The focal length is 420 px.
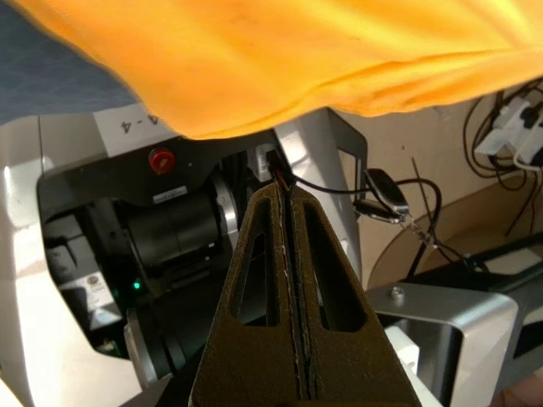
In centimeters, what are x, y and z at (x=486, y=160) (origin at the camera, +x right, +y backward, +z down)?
(53.3, -108.4, -10.7)

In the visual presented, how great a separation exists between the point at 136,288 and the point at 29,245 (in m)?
0.210

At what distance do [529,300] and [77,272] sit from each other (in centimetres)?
48.4

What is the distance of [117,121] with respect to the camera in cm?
42.6

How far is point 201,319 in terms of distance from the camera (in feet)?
1.107

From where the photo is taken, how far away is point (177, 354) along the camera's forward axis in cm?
32.2

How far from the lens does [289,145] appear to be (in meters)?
0.537

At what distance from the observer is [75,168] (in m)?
0.430

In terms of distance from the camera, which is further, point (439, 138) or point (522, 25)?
point (439, 138)

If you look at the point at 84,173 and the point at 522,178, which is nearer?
the point at 84,173

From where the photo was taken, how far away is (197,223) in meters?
0.579

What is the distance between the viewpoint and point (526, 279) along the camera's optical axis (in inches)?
12.29

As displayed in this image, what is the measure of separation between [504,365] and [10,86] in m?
0.386

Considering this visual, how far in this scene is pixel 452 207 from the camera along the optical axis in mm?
1123

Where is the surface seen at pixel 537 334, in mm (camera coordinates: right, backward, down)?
(237, -386, 118)

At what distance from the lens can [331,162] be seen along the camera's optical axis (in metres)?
0.585

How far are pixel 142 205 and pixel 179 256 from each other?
0.128 m

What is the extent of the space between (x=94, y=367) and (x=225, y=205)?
0.296m

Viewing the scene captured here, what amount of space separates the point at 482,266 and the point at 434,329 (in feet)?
0.234

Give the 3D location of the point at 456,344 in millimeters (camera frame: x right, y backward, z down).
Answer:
(129, -299, 100)

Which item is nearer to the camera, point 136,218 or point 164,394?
point 164,394

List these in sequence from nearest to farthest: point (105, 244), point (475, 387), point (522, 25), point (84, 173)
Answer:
1. point (522, 25)
2. point (475, 387)
3. point (84, 173)
4. point (105, 244)

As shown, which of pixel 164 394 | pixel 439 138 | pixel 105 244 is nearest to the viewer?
pixel 164 394
